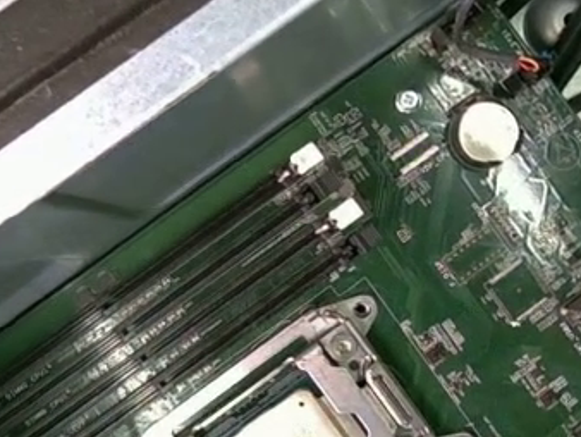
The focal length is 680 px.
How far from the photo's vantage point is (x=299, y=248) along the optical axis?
8.57 inches

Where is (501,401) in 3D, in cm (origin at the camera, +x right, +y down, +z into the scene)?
(6.9, 6.0, 22.3)

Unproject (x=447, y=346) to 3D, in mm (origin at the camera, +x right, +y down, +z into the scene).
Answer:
(52, 42, 223)

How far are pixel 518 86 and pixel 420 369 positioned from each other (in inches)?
3.79

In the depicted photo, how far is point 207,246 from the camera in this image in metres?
0.219

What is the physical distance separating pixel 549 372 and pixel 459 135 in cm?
8.4

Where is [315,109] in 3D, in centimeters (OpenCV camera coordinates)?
(0.8, -3.5, 22.2)

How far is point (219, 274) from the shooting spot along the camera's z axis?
0.219m

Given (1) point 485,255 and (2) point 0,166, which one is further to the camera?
(1) point 485,255

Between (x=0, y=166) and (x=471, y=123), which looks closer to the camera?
(x=0, y=166)

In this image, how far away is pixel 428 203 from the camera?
22.4 centimetres

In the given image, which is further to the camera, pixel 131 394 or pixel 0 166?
pixel 131 394

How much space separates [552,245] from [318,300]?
8.0 cm

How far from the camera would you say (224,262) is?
21.9 centimetres

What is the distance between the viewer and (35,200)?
2.89 inches

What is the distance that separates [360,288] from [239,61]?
15.5cm

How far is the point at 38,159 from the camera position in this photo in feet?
0.239

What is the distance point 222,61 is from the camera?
0.074m

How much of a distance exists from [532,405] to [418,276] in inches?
2.24

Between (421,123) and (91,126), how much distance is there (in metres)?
0.166

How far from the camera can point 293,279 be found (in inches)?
8.62
